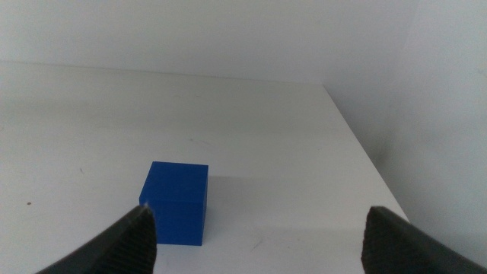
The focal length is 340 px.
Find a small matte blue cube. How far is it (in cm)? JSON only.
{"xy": [173, 193], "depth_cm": 27.5}
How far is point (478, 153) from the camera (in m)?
0.453
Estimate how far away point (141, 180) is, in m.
0.367
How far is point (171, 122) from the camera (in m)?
0.482
